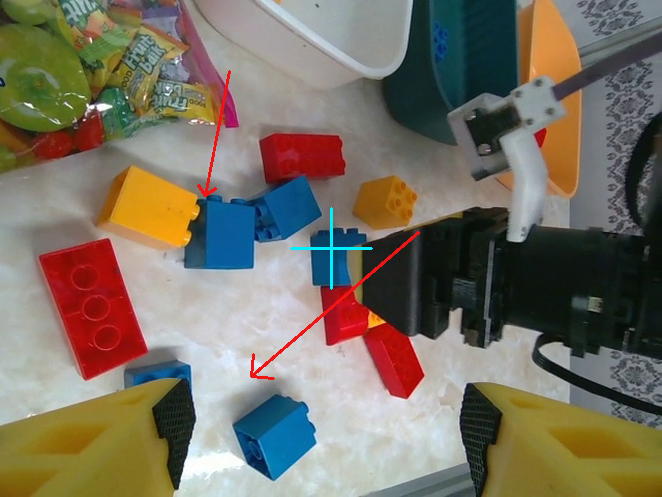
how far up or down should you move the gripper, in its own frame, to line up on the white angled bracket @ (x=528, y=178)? 0.018 metres up
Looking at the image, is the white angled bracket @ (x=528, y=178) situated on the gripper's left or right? right
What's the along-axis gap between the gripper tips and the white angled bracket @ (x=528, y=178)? 0.123 metres
